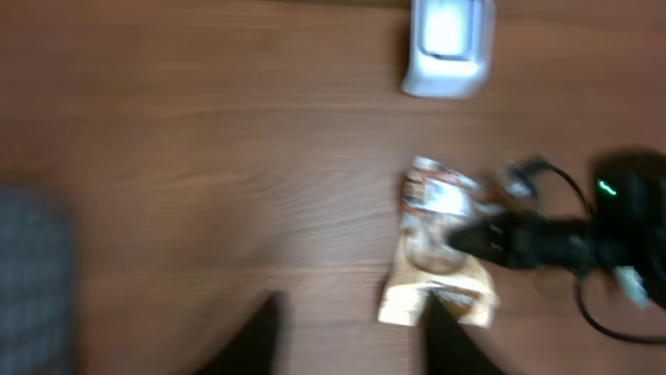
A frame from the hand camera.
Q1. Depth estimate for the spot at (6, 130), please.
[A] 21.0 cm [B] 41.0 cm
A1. B

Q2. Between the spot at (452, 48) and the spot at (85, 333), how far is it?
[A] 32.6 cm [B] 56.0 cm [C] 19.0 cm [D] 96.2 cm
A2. B

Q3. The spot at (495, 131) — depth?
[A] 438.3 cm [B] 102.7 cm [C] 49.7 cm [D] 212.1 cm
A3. C

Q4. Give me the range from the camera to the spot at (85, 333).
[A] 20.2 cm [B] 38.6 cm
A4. B

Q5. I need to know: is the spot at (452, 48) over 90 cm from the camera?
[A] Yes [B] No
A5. B

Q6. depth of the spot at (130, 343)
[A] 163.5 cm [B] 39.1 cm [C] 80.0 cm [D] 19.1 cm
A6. B

